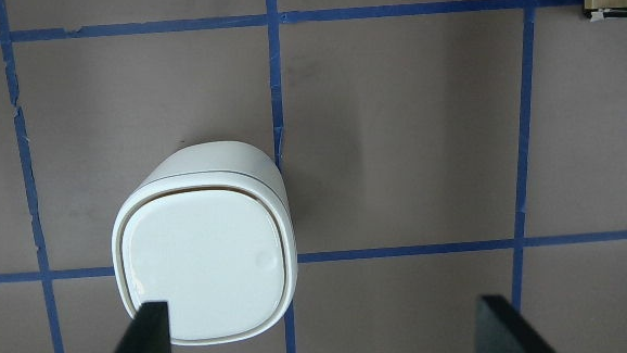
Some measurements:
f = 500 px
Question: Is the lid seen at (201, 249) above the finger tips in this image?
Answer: Yes.

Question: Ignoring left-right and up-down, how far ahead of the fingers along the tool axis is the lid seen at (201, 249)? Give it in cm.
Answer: About 18.6 cm.

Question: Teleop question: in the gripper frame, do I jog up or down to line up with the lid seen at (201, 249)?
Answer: Down.

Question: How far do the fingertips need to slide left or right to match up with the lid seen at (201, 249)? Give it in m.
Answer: 0.069 m to the left.

